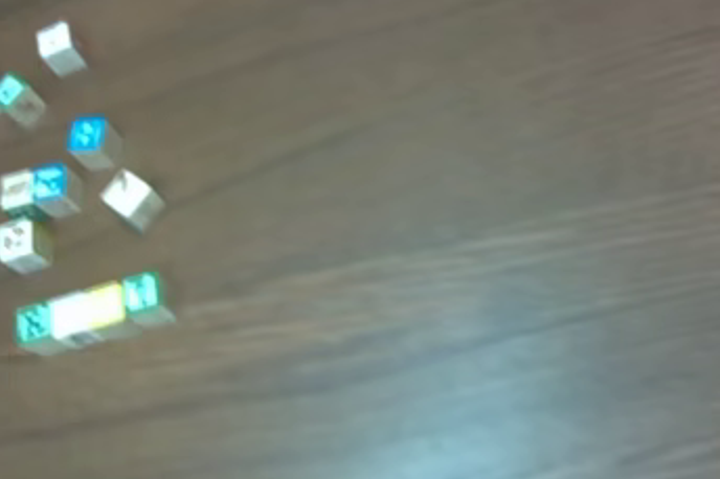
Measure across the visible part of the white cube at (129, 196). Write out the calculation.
Physical size: about 4.4 cm
Endpoints: (111, 181), (154, 217)
Size in the image = sqrt((154 - 111)^2 + (217 - 181)^2) = 56 px
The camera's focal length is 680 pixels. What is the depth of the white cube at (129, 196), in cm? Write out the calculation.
Distance = focal length * physical size / size in the image = 680 * 4.4 / 56 = 53.4 cm
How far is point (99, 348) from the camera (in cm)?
52.8
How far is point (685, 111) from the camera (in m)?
0.46
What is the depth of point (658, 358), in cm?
41.7
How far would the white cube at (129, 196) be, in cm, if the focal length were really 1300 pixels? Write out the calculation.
Distance = focal length * physical size / size in the image = 1300 * 4.4 / 56 = 102.1 cm
